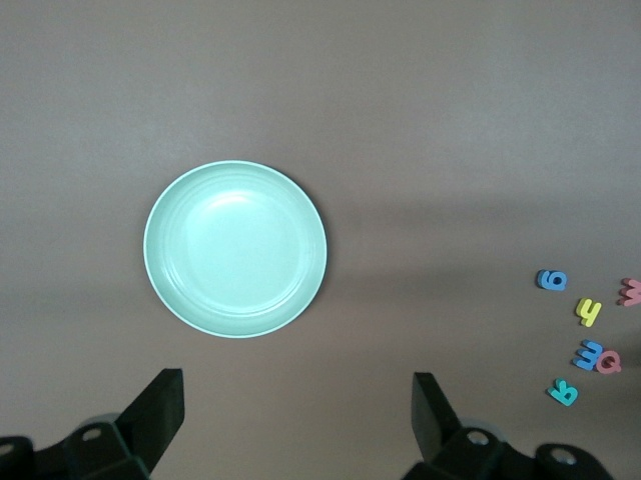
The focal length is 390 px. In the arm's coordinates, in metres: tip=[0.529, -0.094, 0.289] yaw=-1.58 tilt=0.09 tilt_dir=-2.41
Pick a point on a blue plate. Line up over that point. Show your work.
Blue plate: at (236, 244)
Spot straight below the gripper: (299, 259)
Offset right in the picture ≈ -0.071 m
Offset up in the picture ≈ 0.019 m
Picture right, in the arm's axes = (cos(yaw), sin(yaw)) = (cos(-1.58), sin(-1.58)) = (-0.009, -1.000)
Picture up, in the arm's axes = (-sin(yaw), cos(yaw)) = (1.000, -0.009)
Move = offset right × picture right + offset up × picture up = -0.071 × (-0.009, -1.000) + 0.019 × (1.000, -0.009) = (0.020, 0.071) m
Target = tip + move = (0.529, -0.094) + (0.020, 0.071) = (0.549, -0.023) m
Length of the move = √(0.020² + 0.071²) = 0.074 m
Lined up before moving (within 0.02 m)? 0.074 ≥ 0.02, so no
